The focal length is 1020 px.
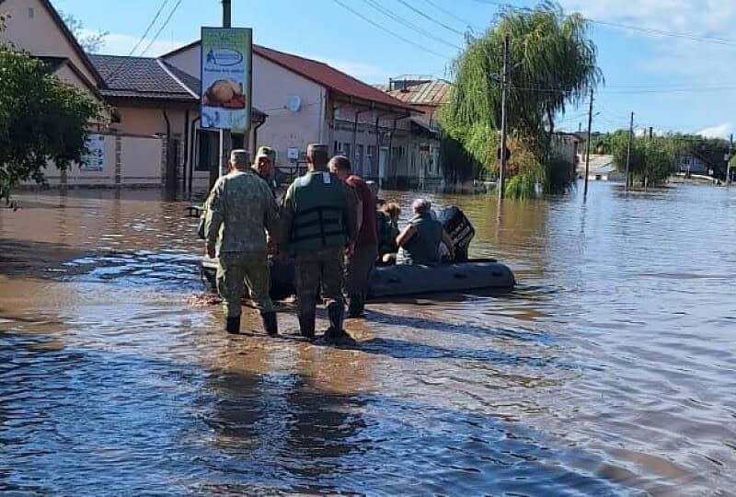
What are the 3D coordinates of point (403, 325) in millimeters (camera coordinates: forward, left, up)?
(10664, -370, -803)

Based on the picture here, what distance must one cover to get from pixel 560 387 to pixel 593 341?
2.34 meters

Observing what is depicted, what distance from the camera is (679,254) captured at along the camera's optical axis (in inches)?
827

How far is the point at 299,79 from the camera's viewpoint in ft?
161

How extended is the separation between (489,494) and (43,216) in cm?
1814

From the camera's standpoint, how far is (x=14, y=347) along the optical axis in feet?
28.5

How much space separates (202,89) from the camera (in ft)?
53.8

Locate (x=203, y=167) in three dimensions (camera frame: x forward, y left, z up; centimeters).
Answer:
(4291, 690, 342)

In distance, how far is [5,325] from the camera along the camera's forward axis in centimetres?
966

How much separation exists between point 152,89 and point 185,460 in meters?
36.3

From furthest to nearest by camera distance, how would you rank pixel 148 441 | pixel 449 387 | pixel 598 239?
pixel 598 239
pixel 449 387
pixel 148 441

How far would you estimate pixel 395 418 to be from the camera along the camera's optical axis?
22.7 feet

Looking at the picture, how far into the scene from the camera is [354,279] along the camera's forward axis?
10664mm

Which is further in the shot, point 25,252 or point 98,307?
point 25,252

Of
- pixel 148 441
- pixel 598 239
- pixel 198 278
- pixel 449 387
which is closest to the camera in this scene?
pixel 148 441

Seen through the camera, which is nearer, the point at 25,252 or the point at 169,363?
the point at 169,363

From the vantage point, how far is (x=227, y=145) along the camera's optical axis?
1797 centimetres

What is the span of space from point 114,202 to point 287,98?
21.9 m

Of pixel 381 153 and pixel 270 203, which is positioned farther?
pixel 381 153

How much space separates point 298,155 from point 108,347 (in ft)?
130

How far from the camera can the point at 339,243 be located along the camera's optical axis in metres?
9.22

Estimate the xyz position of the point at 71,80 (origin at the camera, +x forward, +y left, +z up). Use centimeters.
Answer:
(3500, 1018, 576)

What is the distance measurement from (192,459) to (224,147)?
1243 cm
